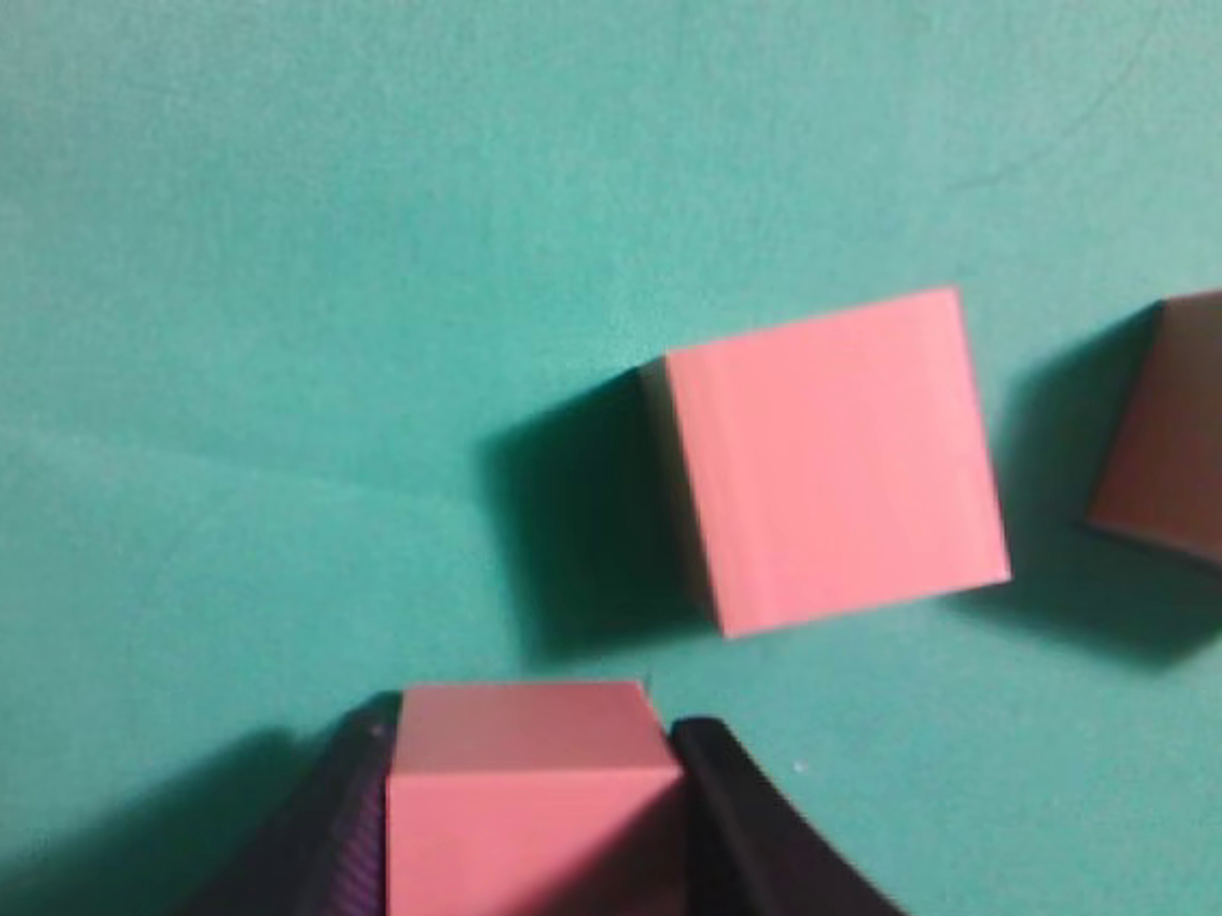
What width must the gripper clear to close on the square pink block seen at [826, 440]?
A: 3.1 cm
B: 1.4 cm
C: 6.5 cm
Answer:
A
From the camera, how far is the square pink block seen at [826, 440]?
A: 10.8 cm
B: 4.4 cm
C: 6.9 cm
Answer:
A
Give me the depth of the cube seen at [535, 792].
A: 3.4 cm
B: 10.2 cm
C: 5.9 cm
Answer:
B
